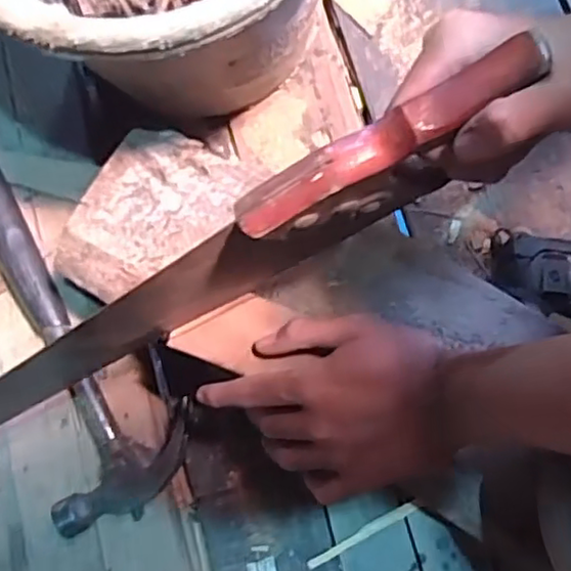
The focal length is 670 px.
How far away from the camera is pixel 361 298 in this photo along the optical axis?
0.446 meters

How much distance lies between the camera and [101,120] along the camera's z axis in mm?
567

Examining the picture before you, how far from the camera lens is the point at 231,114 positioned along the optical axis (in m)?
0.565

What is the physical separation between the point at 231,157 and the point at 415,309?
0.721 ft

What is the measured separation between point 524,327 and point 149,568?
1.071ft

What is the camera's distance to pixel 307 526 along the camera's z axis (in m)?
0.498

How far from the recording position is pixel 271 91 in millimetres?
563

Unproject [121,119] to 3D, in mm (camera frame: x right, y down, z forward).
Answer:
(-130, -135, 564)

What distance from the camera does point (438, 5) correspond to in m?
0.571

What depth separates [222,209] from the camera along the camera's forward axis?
18.39 inches

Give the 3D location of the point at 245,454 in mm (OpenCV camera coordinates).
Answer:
(-28, 129, 515)

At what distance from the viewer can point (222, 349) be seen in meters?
0.424

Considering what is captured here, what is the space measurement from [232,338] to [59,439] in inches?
7.59

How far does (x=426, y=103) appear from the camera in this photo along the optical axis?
0.942ft

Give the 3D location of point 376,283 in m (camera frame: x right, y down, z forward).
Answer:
(0.063, -0.001, 0.447)

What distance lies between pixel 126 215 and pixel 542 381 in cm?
30.4

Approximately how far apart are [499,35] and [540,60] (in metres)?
0.023
